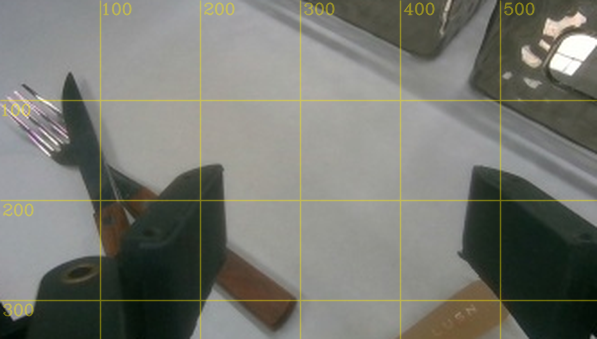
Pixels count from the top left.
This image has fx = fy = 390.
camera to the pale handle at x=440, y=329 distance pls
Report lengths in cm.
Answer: 15.1 cm
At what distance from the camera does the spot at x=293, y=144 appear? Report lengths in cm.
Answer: 21.5 cm
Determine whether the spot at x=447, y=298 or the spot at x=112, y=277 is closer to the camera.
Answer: the spot at x=112, y=277
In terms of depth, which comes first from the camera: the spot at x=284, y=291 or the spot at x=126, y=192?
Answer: the spot at x=284, y=291
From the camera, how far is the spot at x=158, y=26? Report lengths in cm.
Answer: 27.6 cm
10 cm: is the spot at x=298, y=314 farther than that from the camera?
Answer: yep
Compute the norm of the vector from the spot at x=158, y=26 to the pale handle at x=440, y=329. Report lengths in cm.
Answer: 25.7 cm
